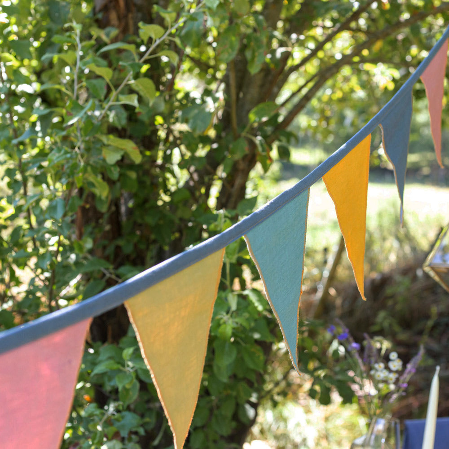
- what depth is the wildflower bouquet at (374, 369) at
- ~51.4 in
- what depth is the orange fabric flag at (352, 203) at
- ~36.7 in
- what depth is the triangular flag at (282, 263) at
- ~33.0 in
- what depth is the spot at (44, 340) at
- ~26.9 in
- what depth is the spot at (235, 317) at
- ~48.3 in
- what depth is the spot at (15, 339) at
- ~26.4 in
